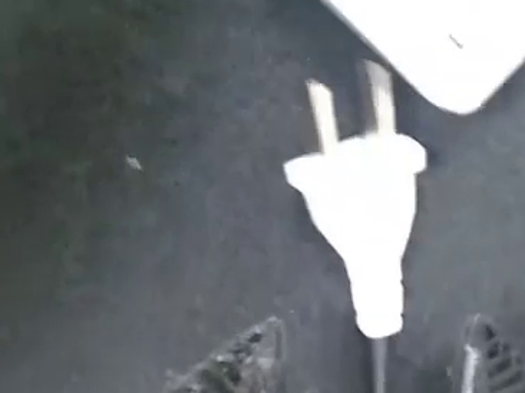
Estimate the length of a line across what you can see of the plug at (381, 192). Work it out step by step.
Physical size ≈ 2.2 cm
Edge pixels: (316, 224), (417, 176)
Size in the image = √((417 - 316)² + (224 - 176)²) = 112 px
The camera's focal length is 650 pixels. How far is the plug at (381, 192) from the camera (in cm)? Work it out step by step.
Distance from the camera = focal length · physical size / size in the image = 650 · 2.2 / 112 = 12.8 cm
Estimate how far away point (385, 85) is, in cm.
12.6
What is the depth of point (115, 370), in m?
0.140
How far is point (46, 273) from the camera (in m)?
0.134
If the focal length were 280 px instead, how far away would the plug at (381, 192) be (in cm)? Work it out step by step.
Distance from the camera = focal length · physical size / size in the image = 280 · 2.2 / 112 = 5.5 cm
